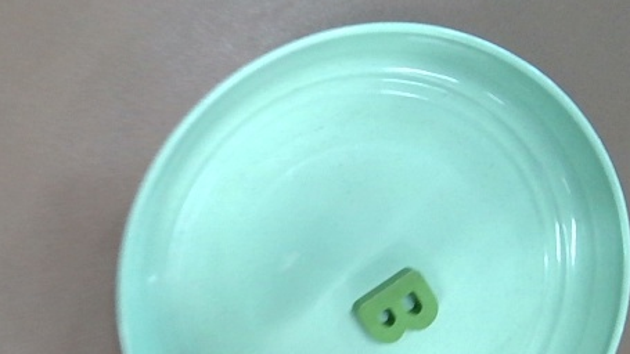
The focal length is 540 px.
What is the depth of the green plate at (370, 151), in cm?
21.1
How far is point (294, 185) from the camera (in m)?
0.21
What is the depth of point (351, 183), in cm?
21.5
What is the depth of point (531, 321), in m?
0.23
